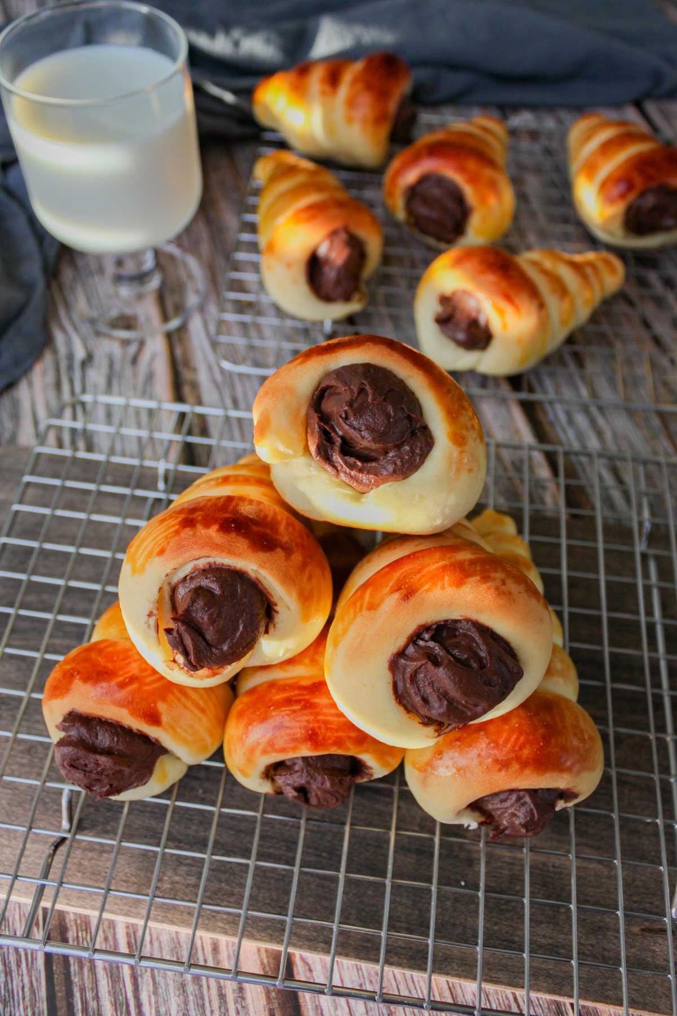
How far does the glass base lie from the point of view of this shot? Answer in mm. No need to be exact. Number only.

614

